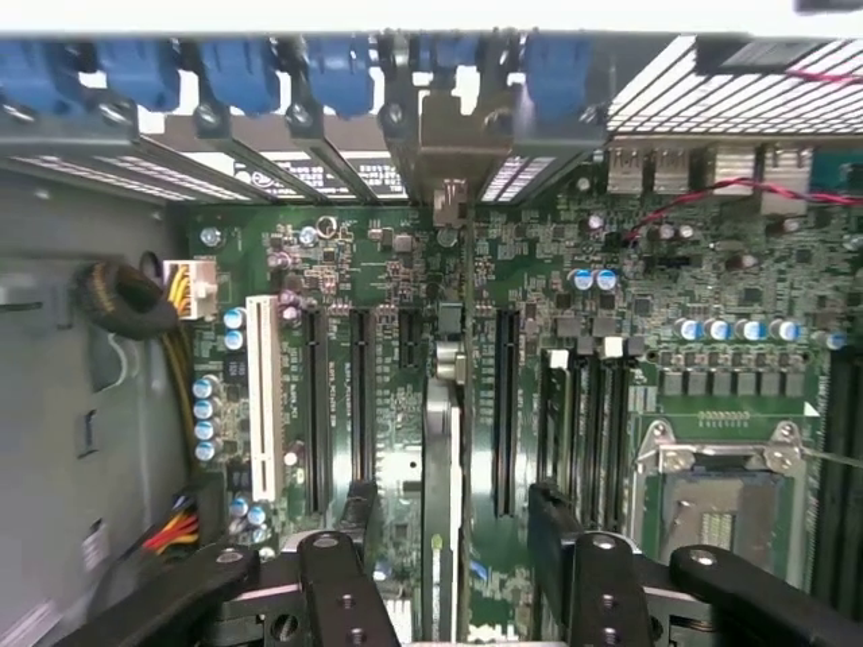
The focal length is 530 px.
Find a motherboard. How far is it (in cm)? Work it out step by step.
Position in the image: (645, 374)
Opposite edges: (198, 420), (825, 404)
Span in pixels = sqrt((825 - 198)^2 + (420 - 404)^2) = 627 px
Actual span: about 27.2 cm
Distance = focal length * actual span / span in pixels = 530 * 27.2 / 627 = 23.0 cm
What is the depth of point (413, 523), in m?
0.24
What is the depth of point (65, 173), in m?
0.15
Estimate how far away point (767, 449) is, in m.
0.23
